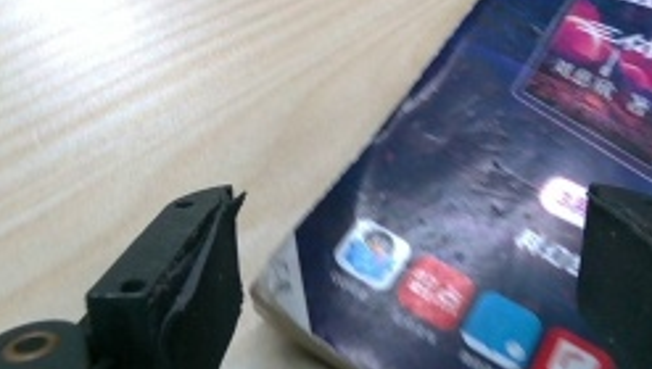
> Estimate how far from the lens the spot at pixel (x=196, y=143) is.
154mm
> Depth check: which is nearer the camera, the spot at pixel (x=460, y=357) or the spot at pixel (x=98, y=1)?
the spot at pixel (x=460, y=357)
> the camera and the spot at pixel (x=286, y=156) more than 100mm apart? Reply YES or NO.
YES
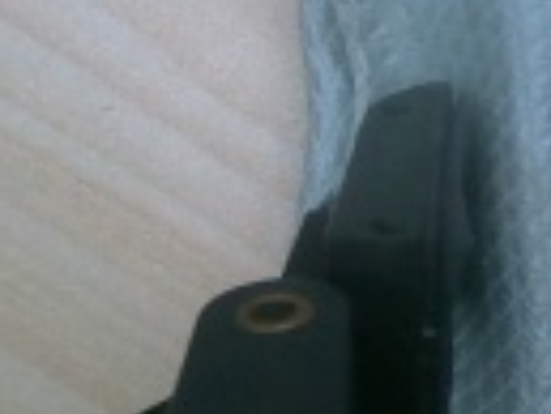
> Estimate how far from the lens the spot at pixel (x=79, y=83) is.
131mm
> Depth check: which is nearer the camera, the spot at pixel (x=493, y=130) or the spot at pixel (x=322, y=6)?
the spot at pixel (x=493, y=130)
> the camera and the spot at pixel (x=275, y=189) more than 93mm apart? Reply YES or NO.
YES
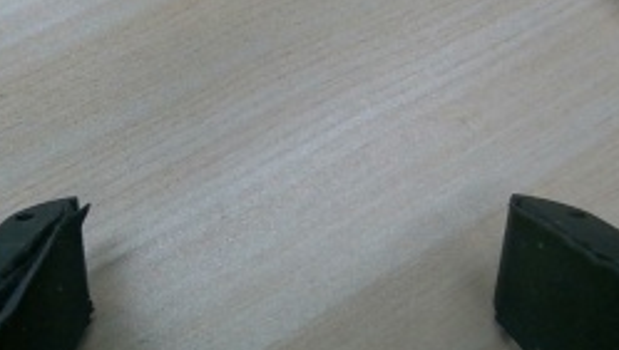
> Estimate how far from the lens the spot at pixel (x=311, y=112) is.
120mm
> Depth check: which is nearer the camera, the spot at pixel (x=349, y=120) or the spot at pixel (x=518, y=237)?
the spot at pixel (x=518, y=237)
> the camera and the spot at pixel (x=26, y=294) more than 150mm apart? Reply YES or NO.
NO
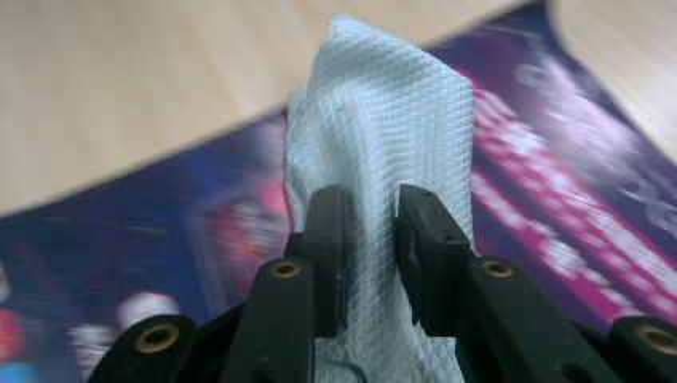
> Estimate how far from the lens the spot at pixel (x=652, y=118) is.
176mm
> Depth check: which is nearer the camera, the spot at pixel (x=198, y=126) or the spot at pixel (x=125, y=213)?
the spot at pixel (x=125, y=213)
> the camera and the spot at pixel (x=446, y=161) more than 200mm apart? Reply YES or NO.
NO
